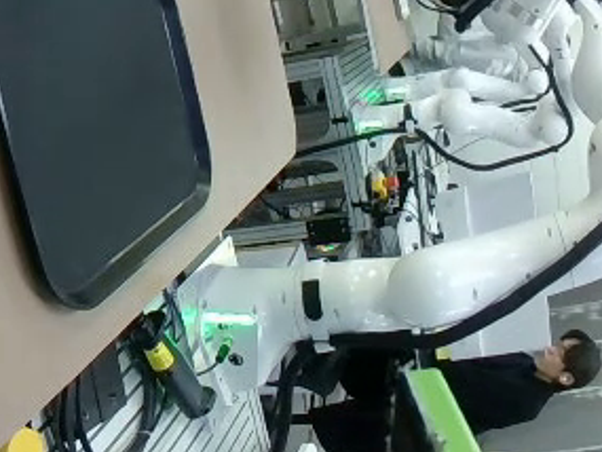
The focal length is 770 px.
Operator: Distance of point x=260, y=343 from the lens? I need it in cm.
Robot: 111.1 centimeters
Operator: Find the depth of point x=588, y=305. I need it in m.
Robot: 5.511 meters
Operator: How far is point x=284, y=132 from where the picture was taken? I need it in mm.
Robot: 1144 millimeters
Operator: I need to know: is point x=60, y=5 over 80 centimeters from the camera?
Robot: no
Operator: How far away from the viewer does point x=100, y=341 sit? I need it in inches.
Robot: 23.4 inches
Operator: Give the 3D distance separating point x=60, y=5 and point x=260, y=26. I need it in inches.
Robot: 21.7 inches
